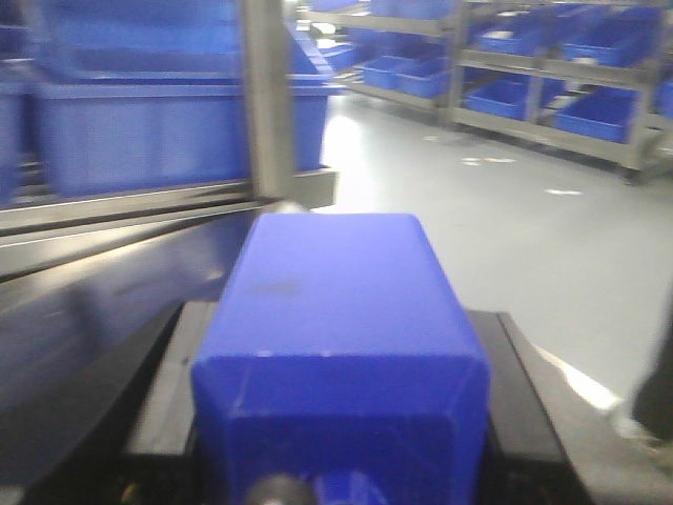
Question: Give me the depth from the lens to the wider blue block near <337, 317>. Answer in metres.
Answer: 0.083

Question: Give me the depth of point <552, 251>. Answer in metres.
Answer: 2.226

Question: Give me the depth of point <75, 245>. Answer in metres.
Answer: 0.678

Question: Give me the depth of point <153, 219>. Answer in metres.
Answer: 0.746

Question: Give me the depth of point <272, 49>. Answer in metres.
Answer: 0.736

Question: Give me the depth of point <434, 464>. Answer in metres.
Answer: 0.072

